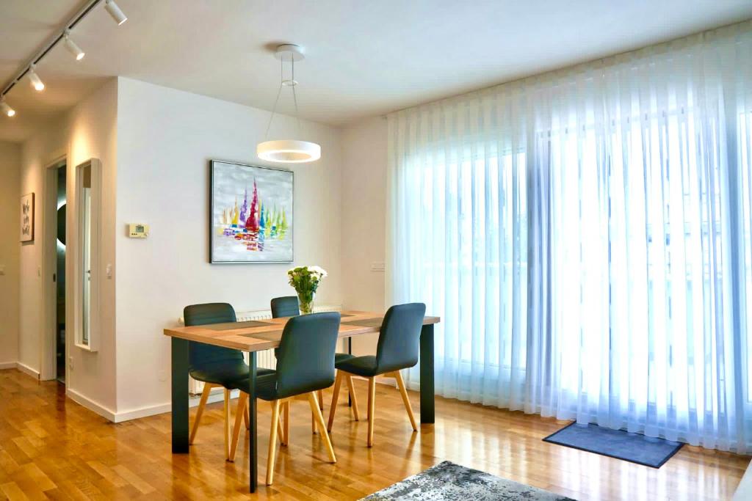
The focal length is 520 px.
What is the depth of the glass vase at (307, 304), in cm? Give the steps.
Edge pixels: (306, 293), (306, 314)
True size ≈ 15.0 cm
Size in pixels = 314 - 293 = 21 px
Distance = focal length · true size / size in pixels = 520 · 15.0 / 21 = 371.4 cm
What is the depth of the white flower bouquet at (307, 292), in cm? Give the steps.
Edge pixels: (306, 266), (306, 314)
True size ≈ 33.6 cm
Size in pixels = 314 - 266 = 48 px
Distance = focal length · true size / size in pixels = 520 · 33.6 / 48 = 364.0 cm
